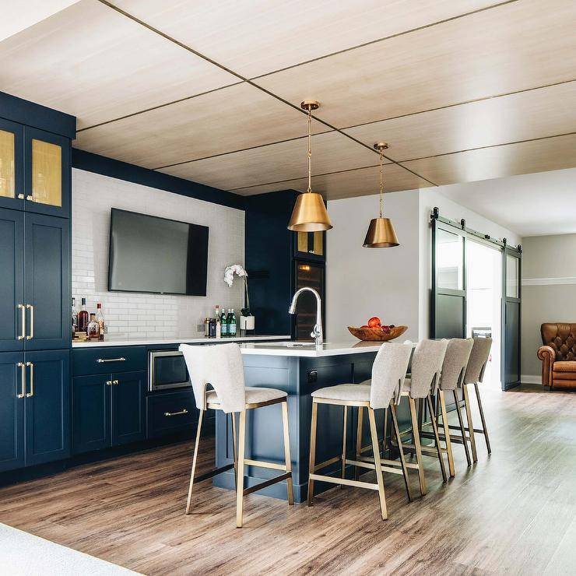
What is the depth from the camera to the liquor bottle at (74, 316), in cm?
478.5
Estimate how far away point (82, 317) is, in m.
4.785
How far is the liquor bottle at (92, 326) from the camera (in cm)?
480.9
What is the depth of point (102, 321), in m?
4.965
